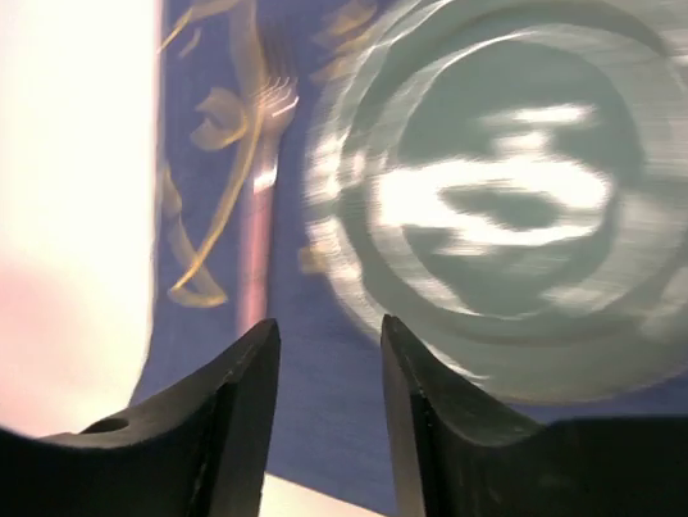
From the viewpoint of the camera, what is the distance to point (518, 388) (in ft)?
0.839

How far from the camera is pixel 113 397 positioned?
1.303 ft

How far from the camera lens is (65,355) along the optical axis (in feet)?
1.383

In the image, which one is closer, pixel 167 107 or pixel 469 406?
pixel 469 406

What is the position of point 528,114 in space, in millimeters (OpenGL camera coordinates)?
(89, 69, -244)

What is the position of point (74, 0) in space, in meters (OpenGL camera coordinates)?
(-0.210, 0.201, -0.395)

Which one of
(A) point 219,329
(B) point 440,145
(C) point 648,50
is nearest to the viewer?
(C) point 648,50

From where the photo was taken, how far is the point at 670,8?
21.4 centimetres

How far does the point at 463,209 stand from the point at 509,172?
29mm

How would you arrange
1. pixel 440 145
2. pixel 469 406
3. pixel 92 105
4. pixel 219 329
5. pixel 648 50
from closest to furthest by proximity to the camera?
pixel 469 406, pixel 648 50, pixel 440 145, pixel 219 329, pixel 92 105

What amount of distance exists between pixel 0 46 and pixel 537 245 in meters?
0.473

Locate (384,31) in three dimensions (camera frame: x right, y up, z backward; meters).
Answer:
(0.022, 0.122, -0.273)

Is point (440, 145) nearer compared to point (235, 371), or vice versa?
point (235, 371)

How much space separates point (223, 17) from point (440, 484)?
1.081ft

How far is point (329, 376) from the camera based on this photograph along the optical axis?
30.6 cm

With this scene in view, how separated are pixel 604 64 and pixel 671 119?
0.038 m

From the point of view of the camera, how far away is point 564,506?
0.110ft

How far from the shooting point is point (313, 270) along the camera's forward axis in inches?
12.05

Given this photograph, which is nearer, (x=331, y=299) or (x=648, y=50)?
(x=648, y=50)

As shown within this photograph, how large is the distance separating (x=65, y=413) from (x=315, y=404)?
0.249 m

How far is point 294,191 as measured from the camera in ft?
1.009

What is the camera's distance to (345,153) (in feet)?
0.950

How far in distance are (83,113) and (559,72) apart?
0.345 m
